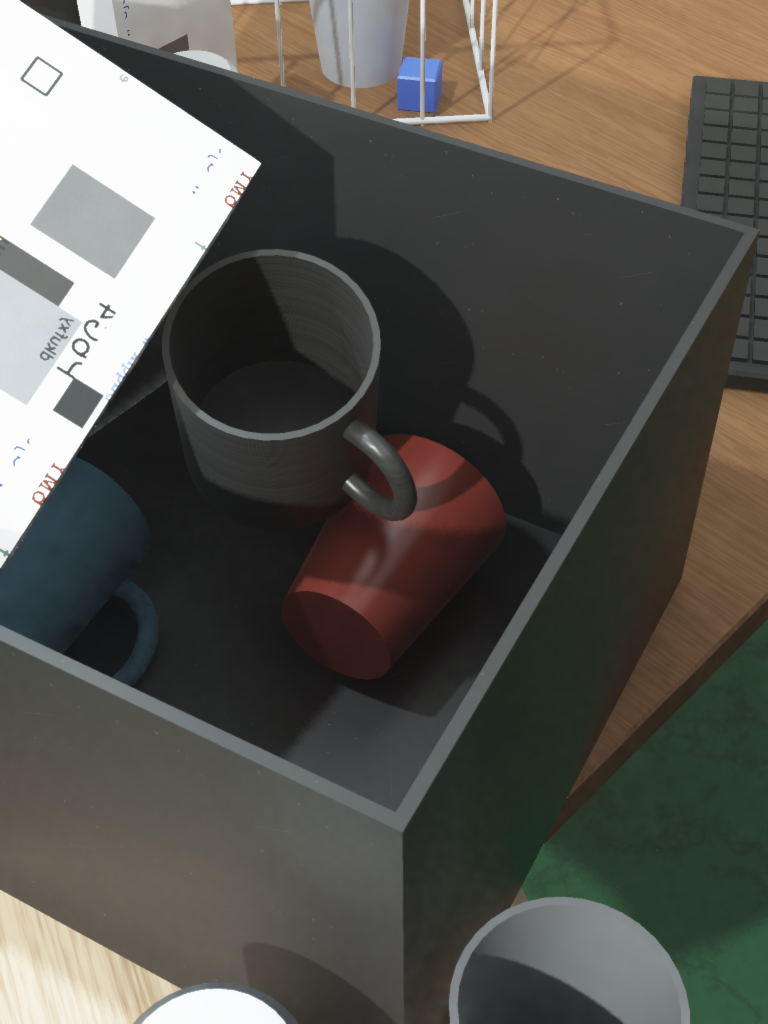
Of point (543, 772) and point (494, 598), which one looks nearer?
point (543, 772)

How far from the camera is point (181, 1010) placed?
1.545 ft

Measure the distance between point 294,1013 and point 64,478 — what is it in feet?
0.863

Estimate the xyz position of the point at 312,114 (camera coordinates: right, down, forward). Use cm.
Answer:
(-3.1, -17.5, 64.2)

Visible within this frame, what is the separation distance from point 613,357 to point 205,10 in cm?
38.0

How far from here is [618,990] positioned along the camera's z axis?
54.3 cm

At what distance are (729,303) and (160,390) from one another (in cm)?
36.9

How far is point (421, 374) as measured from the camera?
72.4 cm

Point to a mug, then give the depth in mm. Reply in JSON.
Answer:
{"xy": [280, 376], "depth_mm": 700}

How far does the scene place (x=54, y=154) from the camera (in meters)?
0.565

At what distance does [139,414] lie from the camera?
81.9 centimetres

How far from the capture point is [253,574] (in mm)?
742

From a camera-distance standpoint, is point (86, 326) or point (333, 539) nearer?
point (86, 326)

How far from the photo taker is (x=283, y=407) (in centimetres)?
69.4

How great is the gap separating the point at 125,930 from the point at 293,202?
33.5 cm

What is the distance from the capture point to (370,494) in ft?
2.138

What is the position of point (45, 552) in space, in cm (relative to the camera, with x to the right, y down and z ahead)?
(-15.1, 1.8, 65.0)

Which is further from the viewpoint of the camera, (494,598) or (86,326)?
(494,598)
